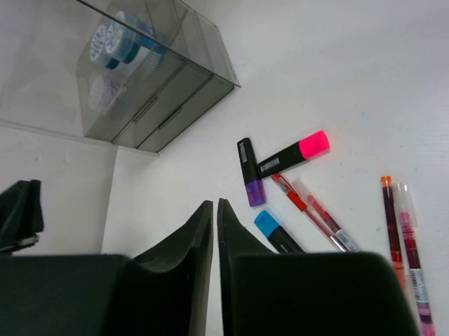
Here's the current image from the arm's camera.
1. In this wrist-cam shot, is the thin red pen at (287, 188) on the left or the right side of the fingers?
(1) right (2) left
(1)
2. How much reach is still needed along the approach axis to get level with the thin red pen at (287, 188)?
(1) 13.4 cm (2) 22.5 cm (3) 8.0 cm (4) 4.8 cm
(1)
